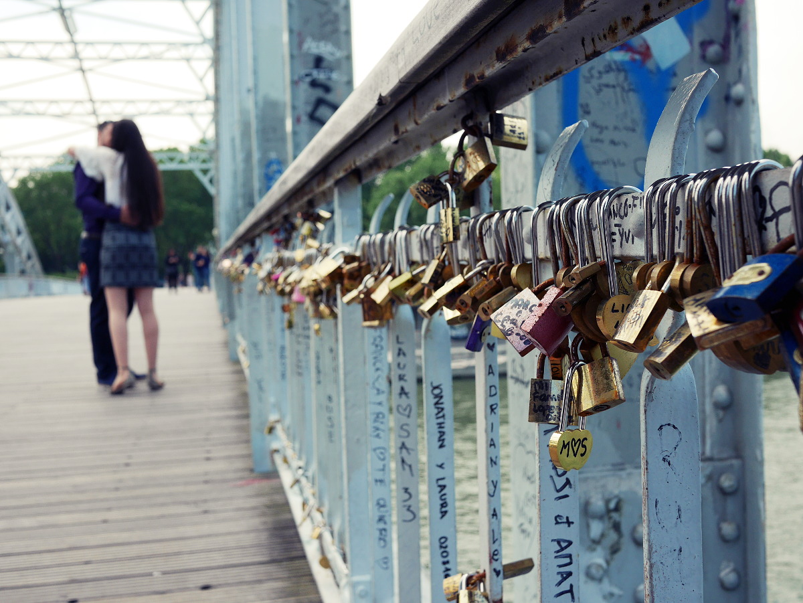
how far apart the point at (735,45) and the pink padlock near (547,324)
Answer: Between the point at (735,45) and the pink padlock near (547,324), the distance is 512 mm.
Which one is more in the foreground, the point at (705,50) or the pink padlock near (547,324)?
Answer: In the depth comparison of the point at (705,50) and the pink padlock near (547,324), the closer one is the pink padlock near (547,324).
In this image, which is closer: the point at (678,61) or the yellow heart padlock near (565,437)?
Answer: Of the two, the point at (678,61) and the yellow heart padlock near (565,437), the one nearest the camera is the yellow heart padlock near (565,437).
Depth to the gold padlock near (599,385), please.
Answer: By my estimate, the gold padlock near (599,385) is 761 mm from the camera.
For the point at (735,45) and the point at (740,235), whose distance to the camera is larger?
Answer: When the point at (735,45) and the point at (740,235) are compared by camera distance, the farther is the point at (735,45).
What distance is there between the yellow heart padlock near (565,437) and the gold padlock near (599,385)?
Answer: The segment joining the yellow heart padlock near (565,437) and the gold padlock near (599,385) has a length of 44 mm.
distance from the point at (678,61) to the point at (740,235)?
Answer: Taking depth into account, the point at (678,61) and the point at (740,235) are 485 mm apart.
